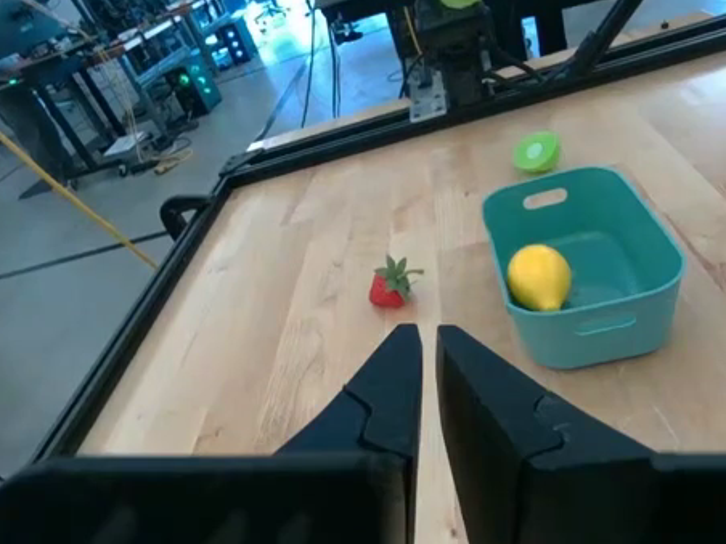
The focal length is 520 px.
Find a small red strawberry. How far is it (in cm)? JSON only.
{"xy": [391, 283], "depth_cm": 41.3}
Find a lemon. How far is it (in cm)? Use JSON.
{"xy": [537, 267], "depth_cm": 35.1}
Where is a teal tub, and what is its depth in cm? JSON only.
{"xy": [577, 209], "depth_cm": 40.9}
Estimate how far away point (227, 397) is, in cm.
40.6
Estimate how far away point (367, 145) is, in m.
0.715
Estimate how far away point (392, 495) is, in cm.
3.9
